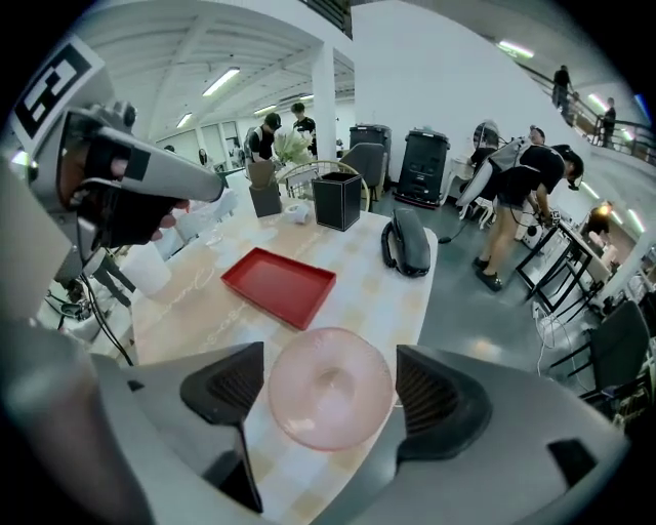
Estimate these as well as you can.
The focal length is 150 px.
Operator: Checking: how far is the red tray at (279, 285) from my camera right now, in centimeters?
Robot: 25.7 centimeters
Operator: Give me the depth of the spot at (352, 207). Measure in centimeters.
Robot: 35.0 centimeters
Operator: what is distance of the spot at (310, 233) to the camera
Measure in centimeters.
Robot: 37.4 centimeters
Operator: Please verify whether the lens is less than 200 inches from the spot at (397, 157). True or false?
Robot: true
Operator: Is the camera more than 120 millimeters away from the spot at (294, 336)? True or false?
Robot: true
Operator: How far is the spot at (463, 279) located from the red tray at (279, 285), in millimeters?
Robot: 1457 millimeters
